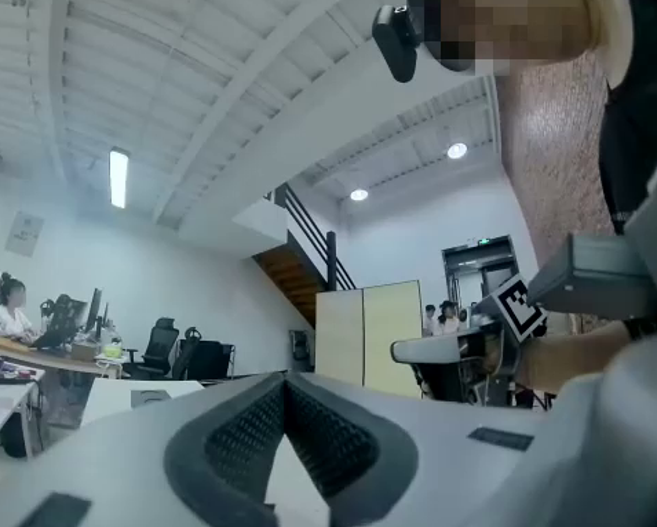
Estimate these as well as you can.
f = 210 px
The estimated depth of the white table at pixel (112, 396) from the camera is 0.63 m.
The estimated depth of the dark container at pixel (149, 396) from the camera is 0.66 m.
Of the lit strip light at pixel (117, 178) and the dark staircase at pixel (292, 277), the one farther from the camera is the dark staircase.
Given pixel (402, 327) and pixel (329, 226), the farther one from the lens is pixel (329, 226).
